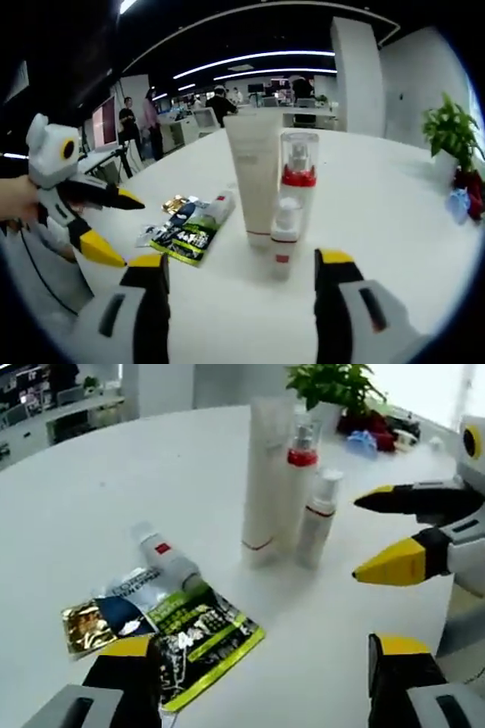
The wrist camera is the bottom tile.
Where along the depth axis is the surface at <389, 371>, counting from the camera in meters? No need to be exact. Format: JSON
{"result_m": 1.39}
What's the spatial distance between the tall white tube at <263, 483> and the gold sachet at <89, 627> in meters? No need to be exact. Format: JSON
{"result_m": 0.23}
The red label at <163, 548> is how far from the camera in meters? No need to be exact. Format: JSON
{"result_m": 0.26}
